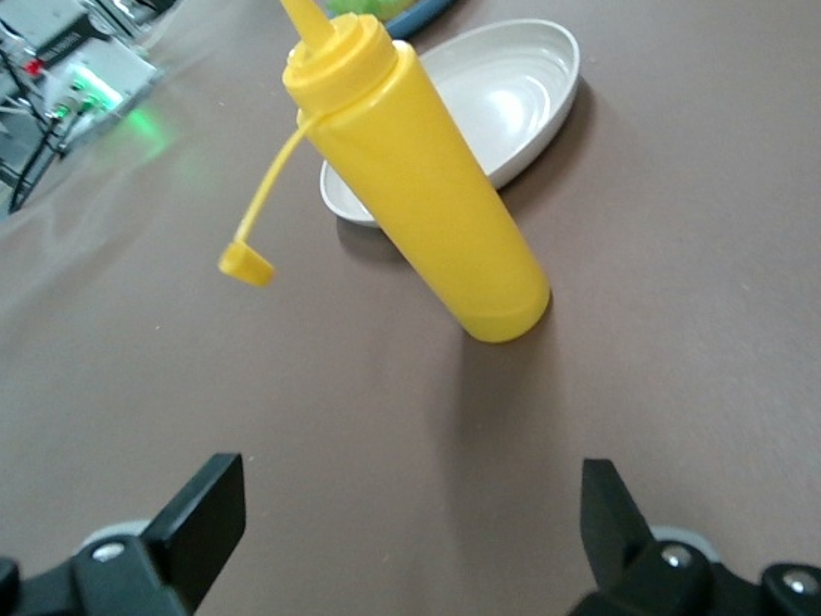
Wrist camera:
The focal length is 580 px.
Relative to the gripper, the yellow squeeze bottle at 374,117 is on the left.
Pointing the TCP at the yellow squeeze bottle at 374,117 means moving it in the image up.
